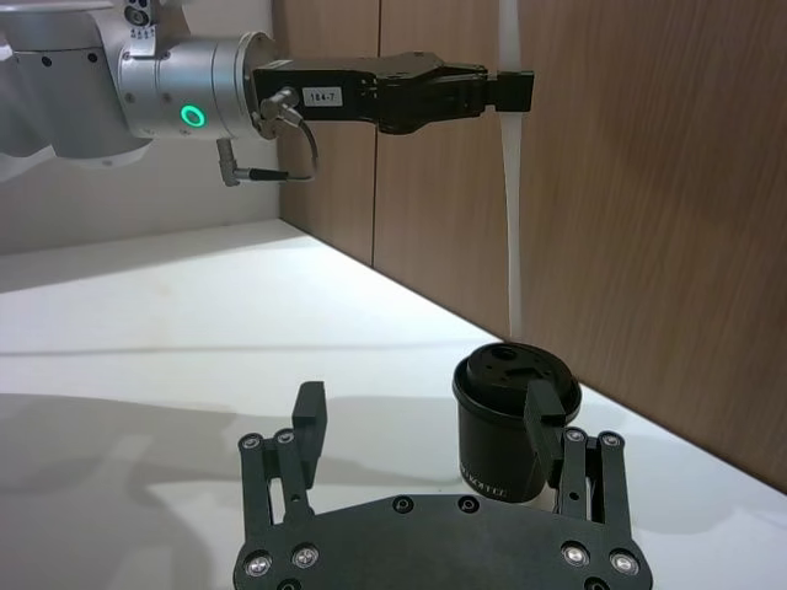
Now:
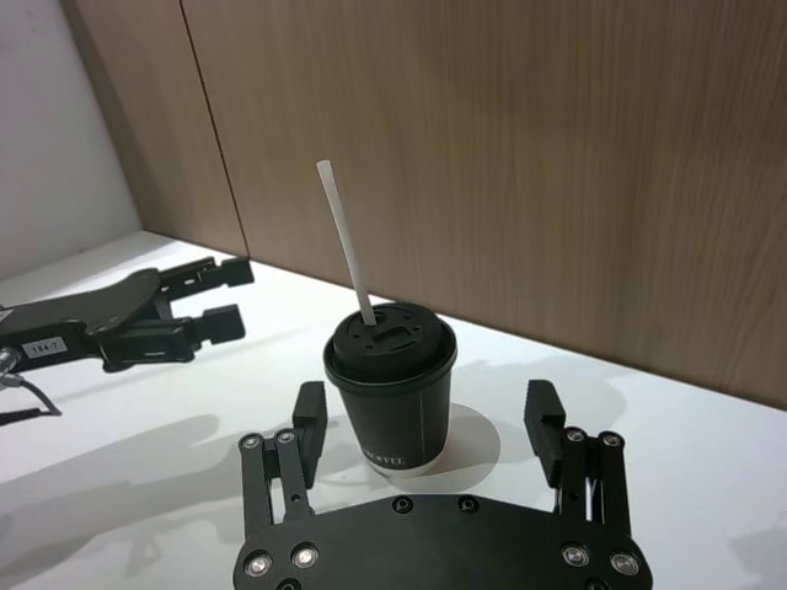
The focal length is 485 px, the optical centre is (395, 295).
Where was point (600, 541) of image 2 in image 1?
on the gripper
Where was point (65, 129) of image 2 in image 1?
hidden
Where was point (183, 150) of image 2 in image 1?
[340, 158]
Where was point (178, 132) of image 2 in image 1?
[341, 142]
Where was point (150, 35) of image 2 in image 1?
[342, 55]
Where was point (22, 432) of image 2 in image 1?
[164, 368]
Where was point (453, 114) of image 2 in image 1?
[616, 182]
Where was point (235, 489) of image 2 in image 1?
[336, 473]
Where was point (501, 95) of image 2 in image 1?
[671, 174]
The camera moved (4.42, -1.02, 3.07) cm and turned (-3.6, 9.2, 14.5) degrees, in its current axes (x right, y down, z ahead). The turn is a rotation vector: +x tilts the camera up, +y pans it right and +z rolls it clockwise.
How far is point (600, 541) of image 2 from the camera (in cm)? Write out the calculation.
In image 1: it moves with the camera, so can't triangulate
Depth by eye ≈ 10.8 cm
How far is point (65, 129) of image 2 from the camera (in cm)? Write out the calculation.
In image 1: hidden, so can't triangulate
Depth by eye ≈ 79.6 cm
